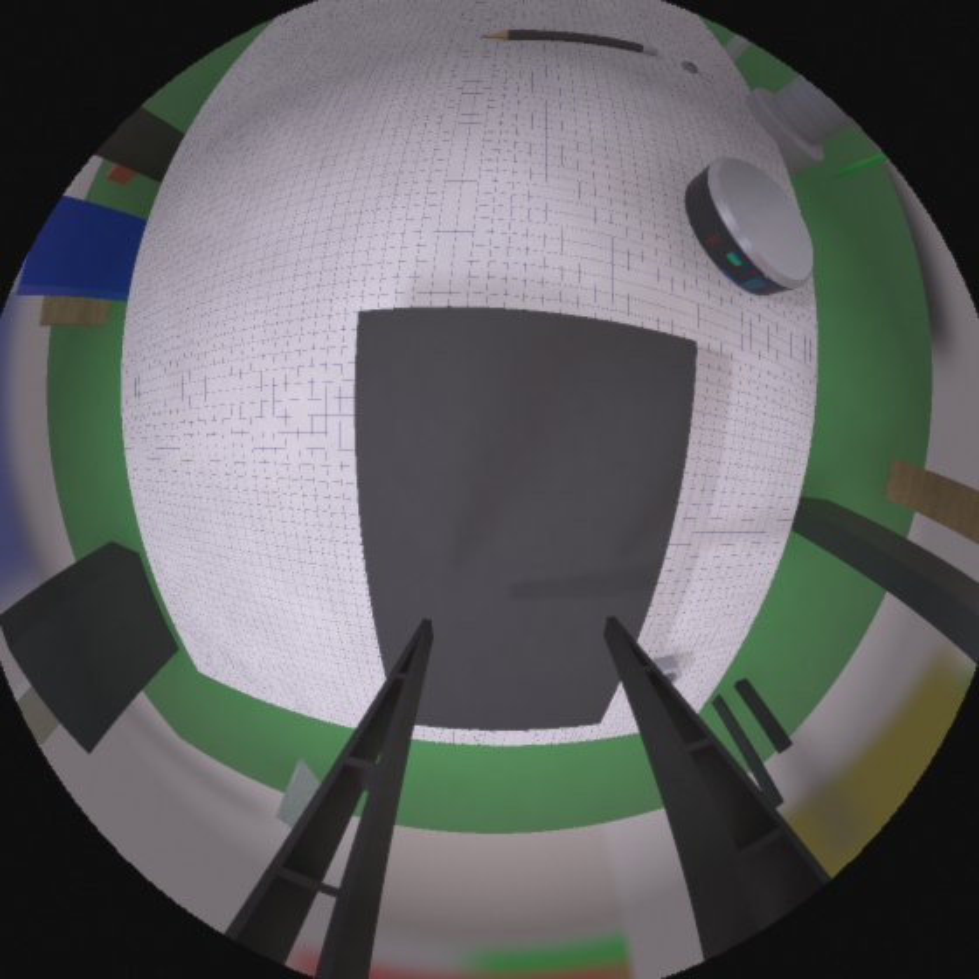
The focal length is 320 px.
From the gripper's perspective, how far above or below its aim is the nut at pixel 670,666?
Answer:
Down: 93mm
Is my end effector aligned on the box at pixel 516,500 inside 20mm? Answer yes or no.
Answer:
No
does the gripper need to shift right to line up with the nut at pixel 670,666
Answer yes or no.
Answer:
Yes
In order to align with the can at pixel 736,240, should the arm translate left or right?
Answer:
Right
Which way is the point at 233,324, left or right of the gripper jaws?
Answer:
Left
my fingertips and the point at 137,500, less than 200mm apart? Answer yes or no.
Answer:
No
